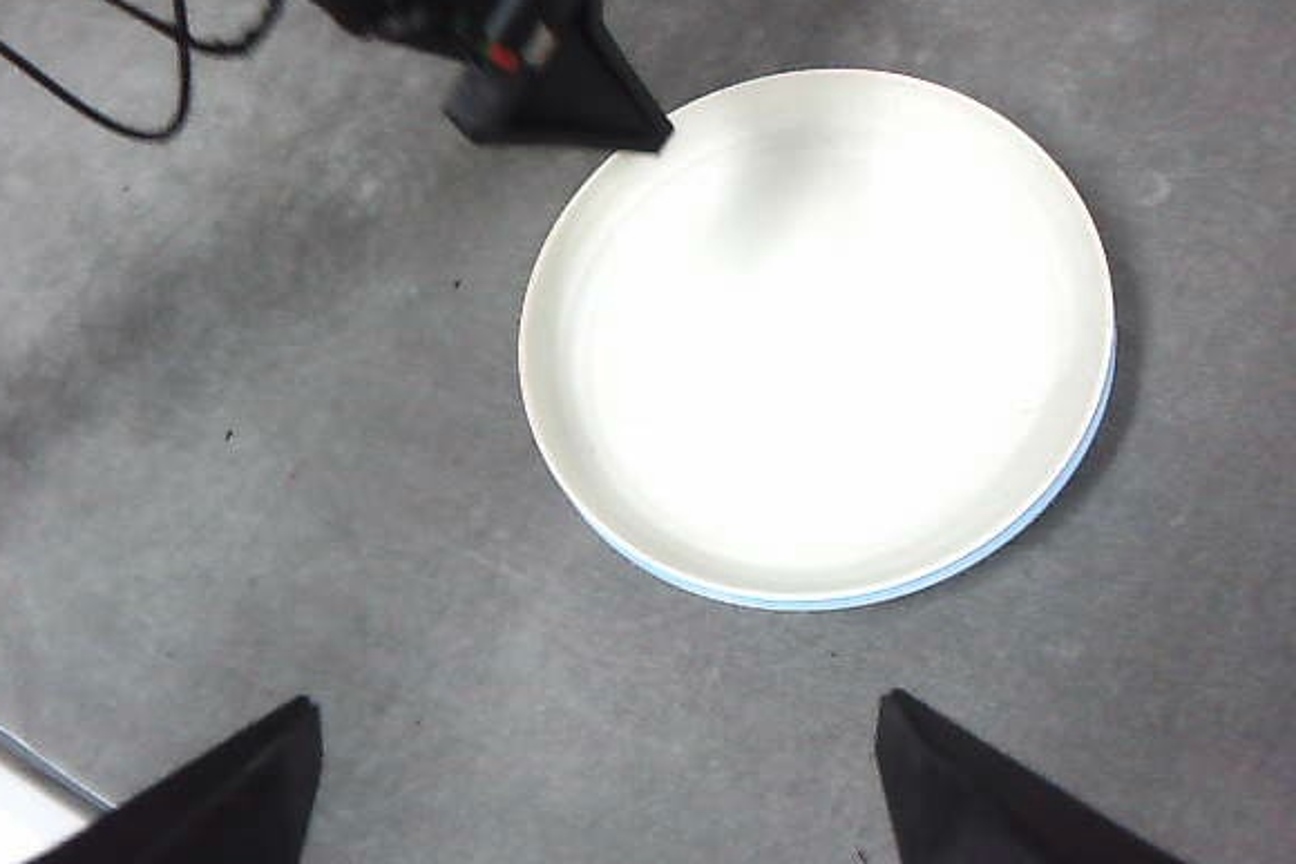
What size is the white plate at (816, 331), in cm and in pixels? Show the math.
Actual span ≈ 20.3 cm
Opposite edges: (534, 434), (1100, 246)
Span in the image = √((1100 - 534)² + (434 - 246)²) = 596 px
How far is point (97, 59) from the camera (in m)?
0.581
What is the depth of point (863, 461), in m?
0.356
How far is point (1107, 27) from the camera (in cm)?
39.7
